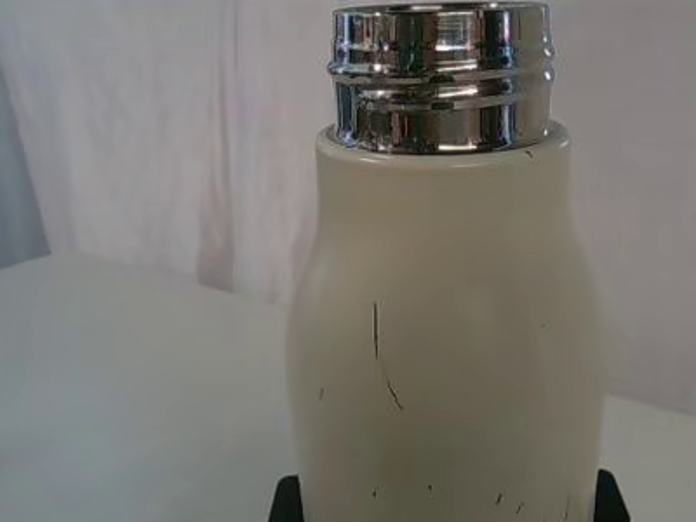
- Find the depth of the thermos at (439,333).
- ~4.7 inches
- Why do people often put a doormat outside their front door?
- It lets people wipe dirt and water off their shoes before going inside.
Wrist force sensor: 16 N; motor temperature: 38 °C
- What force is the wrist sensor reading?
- 16 N
- What is the distance between the camera and the point at (80,28)?
- ~32.2 inches
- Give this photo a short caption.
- Scuffed cream bottle with shiny metal top
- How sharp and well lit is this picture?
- The light is soft and even, and the picture is slightly grainy and soft but still easy to make out.
- What is the distance between the camera and the point at (169,481)?
- ~16.9 inches
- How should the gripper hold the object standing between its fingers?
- Firmly around its sides, kept upright
